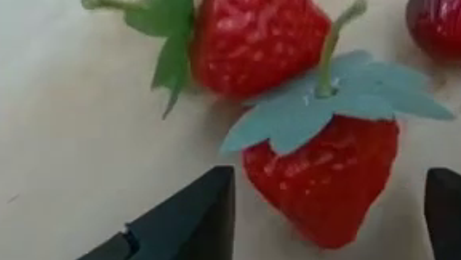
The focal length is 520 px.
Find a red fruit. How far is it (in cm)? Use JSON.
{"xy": [260, 23], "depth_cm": 10.5}
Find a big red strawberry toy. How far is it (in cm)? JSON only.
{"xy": [314, 138], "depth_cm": 10.3}
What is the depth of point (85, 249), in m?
0.117
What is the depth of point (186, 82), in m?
0.127
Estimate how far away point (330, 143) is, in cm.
10.2
